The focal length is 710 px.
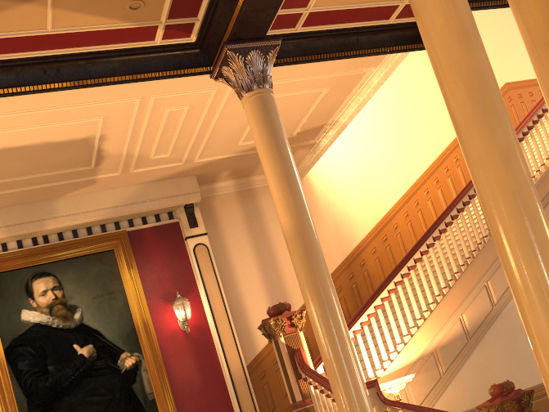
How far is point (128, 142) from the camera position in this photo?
1029 centimetres

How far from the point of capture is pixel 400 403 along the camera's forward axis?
23.6ft

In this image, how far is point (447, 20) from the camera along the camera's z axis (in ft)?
15.5

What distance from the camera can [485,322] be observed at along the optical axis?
9323mm

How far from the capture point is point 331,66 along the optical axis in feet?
33.0

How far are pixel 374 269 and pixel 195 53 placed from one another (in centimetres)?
654

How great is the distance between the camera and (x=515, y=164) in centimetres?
443

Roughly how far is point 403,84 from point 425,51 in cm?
105

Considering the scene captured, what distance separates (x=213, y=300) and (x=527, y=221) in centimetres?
813

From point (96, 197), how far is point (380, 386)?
606cm

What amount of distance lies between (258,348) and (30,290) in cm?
383

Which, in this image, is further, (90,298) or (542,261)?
(90,298)

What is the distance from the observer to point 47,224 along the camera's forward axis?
1127 centimetres

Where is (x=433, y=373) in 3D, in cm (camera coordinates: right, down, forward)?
(206, 212, 881)

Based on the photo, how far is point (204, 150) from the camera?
11.4 meters

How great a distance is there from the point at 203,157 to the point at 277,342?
4.30m

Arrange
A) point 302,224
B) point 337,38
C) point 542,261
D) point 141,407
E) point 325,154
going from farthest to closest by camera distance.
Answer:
point 325,154
point 141,407
point 337,38
point 302,224
point 542,261

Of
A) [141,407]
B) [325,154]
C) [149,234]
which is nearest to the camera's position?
[141,407]

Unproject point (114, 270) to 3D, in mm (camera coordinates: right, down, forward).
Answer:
(-2589, 1069, 11677)

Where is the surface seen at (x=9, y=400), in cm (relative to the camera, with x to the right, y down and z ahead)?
(-389, 288, 1045)

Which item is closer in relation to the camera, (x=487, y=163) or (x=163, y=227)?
(x=487, y=163)

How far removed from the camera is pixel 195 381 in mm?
11409

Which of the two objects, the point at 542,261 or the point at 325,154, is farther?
the point at 325,154
